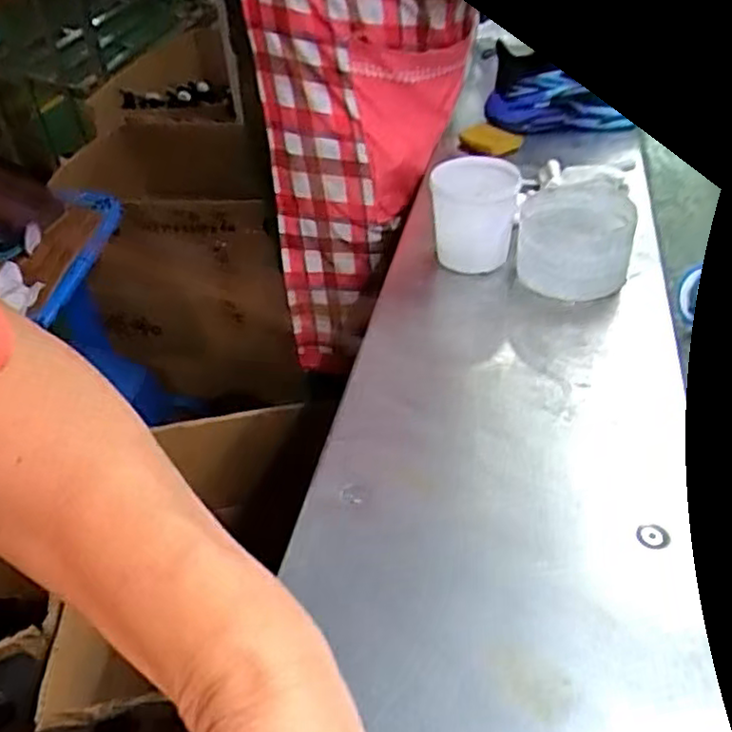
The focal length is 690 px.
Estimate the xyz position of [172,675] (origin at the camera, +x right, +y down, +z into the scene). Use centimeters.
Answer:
(-5.7, 9.0, 20.3)

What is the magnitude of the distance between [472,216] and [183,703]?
47.6 centimetres

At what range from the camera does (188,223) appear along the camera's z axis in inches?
47.28

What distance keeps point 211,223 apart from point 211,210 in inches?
1.28

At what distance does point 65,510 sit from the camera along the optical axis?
0.216m

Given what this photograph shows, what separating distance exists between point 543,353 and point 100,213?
80.9cm

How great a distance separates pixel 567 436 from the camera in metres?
0.465

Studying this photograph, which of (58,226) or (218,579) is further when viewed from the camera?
(58,226)

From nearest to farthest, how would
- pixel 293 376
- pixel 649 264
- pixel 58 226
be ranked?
pixel 649 264 < pixel 58 226 < pixel 293 376

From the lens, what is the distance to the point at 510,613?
0.369 meters

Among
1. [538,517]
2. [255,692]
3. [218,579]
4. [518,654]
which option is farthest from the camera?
[538,517]

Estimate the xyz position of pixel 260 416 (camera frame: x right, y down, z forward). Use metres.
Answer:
(-0.123, 0.059, 0.810)

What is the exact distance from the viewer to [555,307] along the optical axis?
571 mm

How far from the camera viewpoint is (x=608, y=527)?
407 millimetres

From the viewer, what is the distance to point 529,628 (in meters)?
0.361

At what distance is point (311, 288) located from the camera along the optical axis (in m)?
0.830

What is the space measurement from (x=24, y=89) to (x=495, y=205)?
2.038 metres

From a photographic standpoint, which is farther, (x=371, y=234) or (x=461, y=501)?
(x=371, y=234)

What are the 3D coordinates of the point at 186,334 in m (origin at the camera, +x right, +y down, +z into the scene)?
(-0.371, -0.066, 1.438)

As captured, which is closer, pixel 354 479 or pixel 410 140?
pixel 354 479

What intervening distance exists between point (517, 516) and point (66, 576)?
26.6 cm

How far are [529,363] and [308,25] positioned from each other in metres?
0.420

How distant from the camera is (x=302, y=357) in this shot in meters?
0.908
